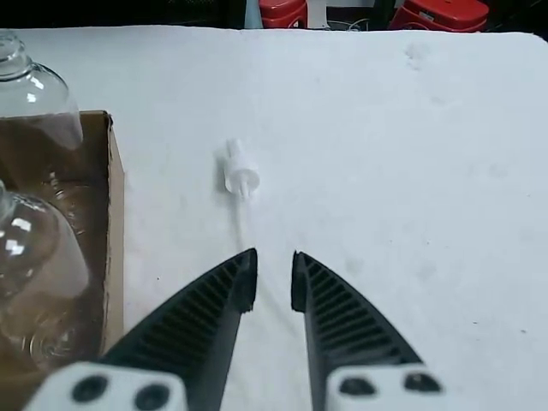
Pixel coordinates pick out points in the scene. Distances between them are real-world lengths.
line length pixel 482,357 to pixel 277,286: 126 mm
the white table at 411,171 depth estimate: 316 mm
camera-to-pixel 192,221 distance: 262 mm
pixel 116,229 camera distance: 221 mm
